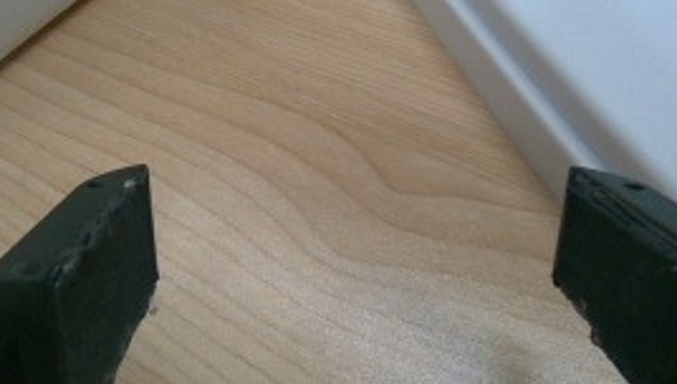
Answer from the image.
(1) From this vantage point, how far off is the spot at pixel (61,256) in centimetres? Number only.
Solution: 6.6
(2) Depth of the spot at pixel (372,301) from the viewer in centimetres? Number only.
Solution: 13.8
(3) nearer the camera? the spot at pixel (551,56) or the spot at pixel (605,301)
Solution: spot at pixel (605,301)
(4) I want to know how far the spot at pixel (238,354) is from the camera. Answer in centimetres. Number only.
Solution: 13.3
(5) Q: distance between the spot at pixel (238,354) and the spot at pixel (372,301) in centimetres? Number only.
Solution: 3.5
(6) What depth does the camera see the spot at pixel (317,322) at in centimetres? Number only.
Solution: 13.6
